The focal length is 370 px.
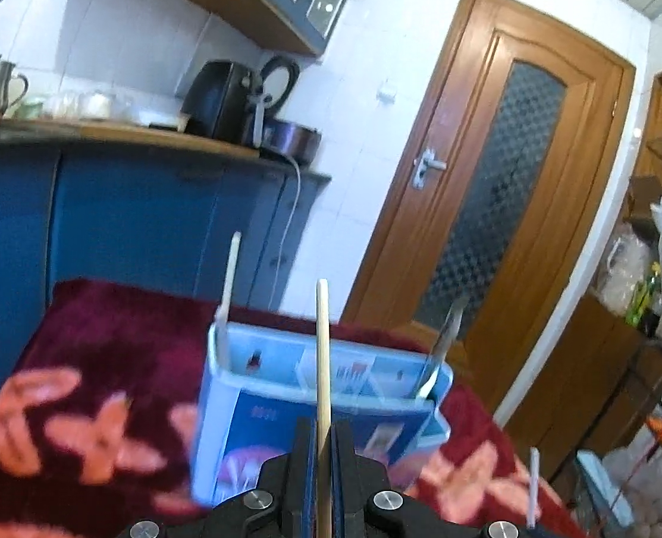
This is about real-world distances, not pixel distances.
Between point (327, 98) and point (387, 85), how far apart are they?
0.269 m

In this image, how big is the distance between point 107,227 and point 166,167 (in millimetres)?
169

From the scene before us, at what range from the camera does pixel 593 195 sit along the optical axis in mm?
1272

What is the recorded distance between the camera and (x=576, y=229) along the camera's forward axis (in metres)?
1.320

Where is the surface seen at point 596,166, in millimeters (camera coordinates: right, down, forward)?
(1133, -499, 1244)

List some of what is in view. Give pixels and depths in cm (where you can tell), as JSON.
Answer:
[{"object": "wooden door", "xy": [502, 193], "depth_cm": 139.6}, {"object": "pale chopstick", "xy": [229, 276]}, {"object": "black appliance", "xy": [222, 98], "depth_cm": 103.4}, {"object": "thin wooden chopstick", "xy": [322, 354], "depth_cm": 13.5}, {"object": "dark red flowered blanket", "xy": [56, 365], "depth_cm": 26.4}]

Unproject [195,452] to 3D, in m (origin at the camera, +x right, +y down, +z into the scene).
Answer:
(-0.092, 0.120, 0.212)

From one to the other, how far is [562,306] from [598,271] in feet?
0.803

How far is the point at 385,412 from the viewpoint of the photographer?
0.202m

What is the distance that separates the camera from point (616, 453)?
51.8 cm

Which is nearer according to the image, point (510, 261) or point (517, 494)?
point (517, 494)

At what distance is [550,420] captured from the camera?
109.0 centimetres

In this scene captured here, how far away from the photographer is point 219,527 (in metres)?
0.059

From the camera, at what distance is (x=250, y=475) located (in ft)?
0.655

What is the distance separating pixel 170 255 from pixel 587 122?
1.655 meters

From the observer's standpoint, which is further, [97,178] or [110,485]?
[97,178]

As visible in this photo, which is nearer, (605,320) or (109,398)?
(109,398)

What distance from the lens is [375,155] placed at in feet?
4.988
